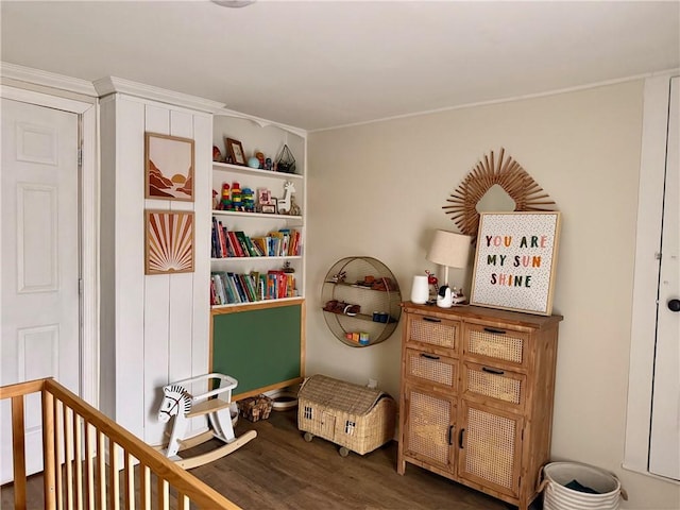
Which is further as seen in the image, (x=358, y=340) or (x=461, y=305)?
(x=358, y=340)

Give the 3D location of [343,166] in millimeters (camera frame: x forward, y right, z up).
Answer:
(3850, 29, 698)

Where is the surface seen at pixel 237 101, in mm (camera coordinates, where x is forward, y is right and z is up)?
(3191, -668, 1001)

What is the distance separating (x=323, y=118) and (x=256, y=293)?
143 centimetres

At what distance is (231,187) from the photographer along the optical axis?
373cm

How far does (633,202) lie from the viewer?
2.54 meters

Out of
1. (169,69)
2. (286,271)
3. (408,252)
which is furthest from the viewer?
(286,271)

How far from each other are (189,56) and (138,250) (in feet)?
3.99

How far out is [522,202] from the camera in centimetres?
288

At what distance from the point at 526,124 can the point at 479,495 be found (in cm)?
217

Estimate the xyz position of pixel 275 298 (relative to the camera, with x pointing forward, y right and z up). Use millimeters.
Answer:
(3932, -516, -346)

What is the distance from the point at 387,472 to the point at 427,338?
90 centimetres

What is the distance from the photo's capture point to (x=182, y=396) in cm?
305

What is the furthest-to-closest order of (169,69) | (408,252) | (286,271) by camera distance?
(286,271) > (408,252) > (169,69)

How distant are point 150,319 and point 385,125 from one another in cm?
208

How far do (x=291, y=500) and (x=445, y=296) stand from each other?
144 cm

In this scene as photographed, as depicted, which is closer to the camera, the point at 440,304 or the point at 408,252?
the point at 440,304

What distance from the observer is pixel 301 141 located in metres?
4.11

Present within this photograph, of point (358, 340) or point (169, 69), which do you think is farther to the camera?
point (358, 340)

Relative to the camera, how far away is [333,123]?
3.77 metres

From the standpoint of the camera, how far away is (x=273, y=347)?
12.8 feet

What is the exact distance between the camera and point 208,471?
2.97 meters

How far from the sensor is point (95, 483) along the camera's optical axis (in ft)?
9.49
